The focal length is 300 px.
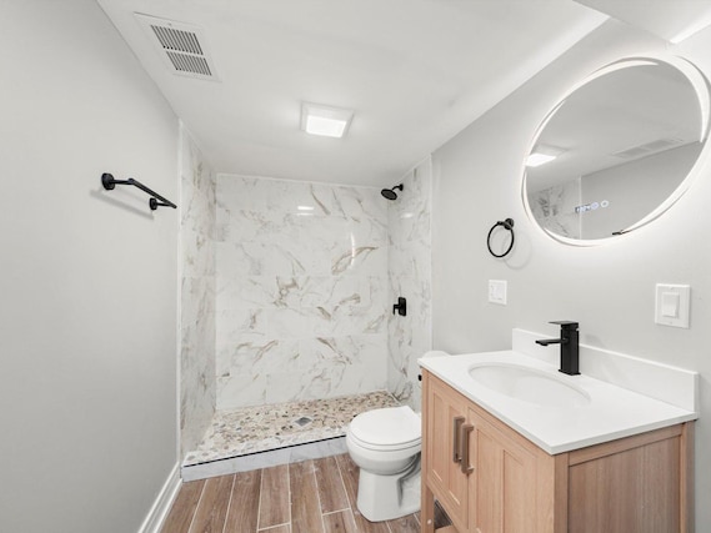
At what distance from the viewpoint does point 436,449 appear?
4.04 feet

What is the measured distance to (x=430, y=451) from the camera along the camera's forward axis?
1290 mm

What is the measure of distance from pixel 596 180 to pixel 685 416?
2.59 ft

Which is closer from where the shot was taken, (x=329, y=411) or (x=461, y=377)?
(x=461, y=377)

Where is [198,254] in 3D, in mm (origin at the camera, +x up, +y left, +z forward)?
(91, 1145, 2268)

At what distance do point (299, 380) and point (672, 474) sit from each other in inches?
107

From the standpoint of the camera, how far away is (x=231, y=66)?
1.36m

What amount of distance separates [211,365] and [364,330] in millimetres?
1443

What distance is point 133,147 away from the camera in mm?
1348

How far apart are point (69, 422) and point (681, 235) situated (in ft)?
6.34

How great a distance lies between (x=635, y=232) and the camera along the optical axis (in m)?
0.92

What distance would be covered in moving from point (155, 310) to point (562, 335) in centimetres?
184

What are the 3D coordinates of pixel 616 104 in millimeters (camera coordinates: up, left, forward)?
(571, -923, 997)

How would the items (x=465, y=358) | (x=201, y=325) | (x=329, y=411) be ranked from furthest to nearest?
1. (x=329, y=411)
2. (x=201, y=325)
3. (x=465, y=358)

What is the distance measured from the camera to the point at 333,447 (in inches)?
87.4

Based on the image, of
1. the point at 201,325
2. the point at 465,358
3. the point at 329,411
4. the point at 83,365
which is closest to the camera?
the point at 83,365

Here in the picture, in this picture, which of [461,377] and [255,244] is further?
[255,244]

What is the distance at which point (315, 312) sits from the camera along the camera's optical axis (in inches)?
121

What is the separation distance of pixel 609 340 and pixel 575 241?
0.38 m

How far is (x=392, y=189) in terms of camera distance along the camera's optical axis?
9.54ft

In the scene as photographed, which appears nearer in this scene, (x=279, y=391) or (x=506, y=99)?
(x=506, y=99)

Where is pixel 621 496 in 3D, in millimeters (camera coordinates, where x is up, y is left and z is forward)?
(-583, -677, 716)

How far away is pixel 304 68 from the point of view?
135cm
